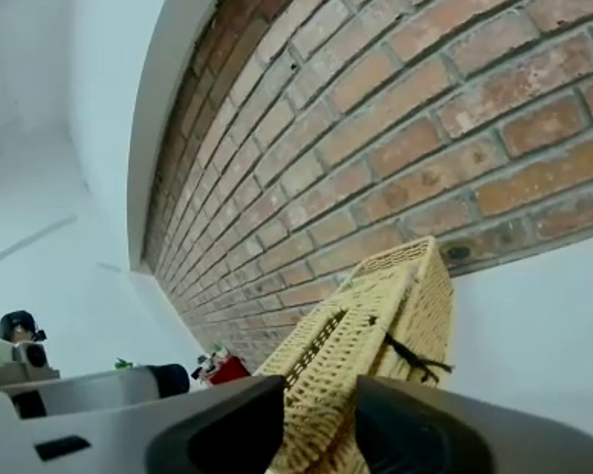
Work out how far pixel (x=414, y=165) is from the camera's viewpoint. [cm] It's about 29.2 cm away.
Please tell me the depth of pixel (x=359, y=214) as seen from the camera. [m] That's 0.377 m.
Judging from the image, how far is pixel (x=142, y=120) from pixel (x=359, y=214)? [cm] ~61.4 cm
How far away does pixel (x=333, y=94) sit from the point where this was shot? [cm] Somewhere near 32.6 cm.
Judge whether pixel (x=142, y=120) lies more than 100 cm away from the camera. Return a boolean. false
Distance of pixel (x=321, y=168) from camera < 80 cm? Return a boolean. true
